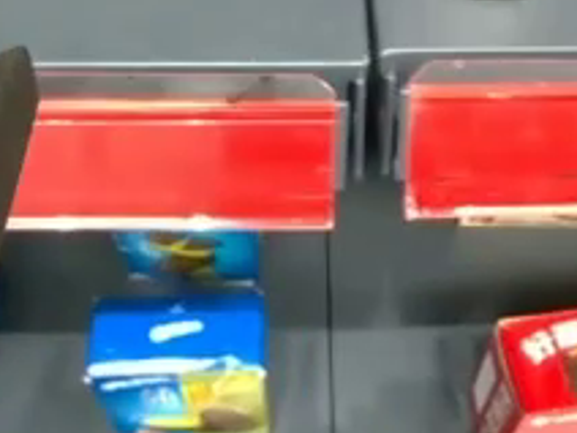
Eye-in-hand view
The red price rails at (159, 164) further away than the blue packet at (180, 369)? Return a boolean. False
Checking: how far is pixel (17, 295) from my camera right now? 65.7 cm.
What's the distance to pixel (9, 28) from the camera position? 24.7 cm.
